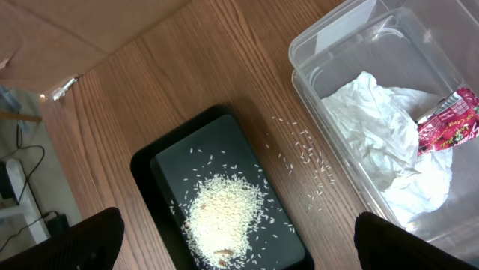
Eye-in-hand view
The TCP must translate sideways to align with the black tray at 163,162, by 12.9 centimetres left.
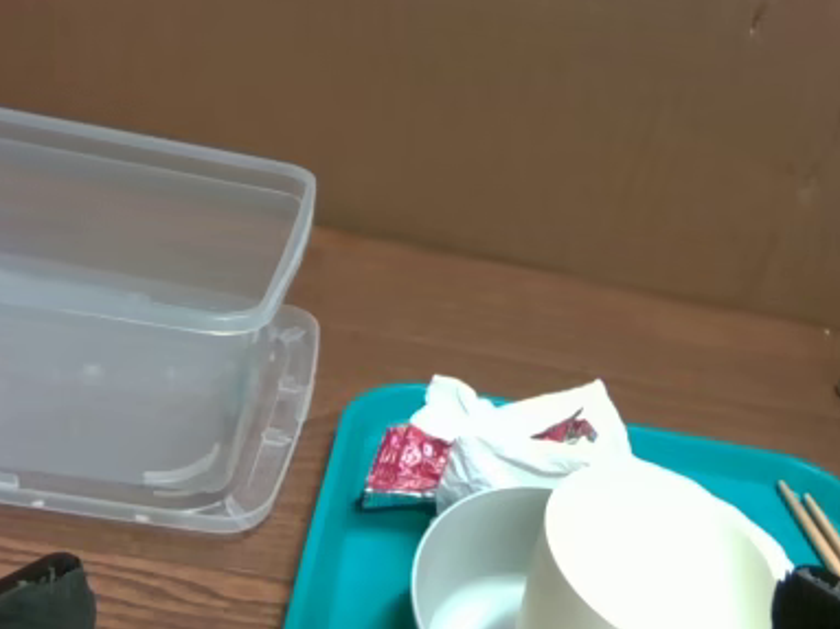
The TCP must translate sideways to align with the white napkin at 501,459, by 3.0 centimetres right.
